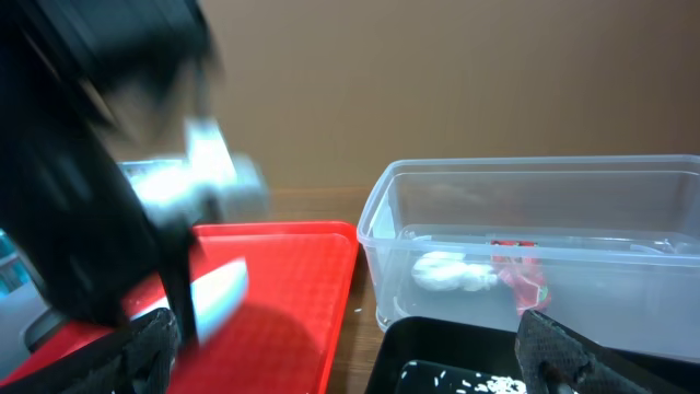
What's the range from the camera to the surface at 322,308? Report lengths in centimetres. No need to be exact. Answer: approx. 36 centimetres
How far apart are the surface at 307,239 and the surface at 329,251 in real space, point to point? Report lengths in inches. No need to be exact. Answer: approx. 2 inches
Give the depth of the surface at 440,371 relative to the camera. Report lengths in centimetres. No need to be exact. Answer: approx. 28 centimetres
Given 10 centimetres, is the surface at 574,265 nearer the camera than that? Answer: no
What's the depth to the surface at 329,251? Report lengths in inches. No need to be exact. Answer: approx. 18 inches
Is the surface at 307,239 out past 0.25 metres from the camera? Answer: yes
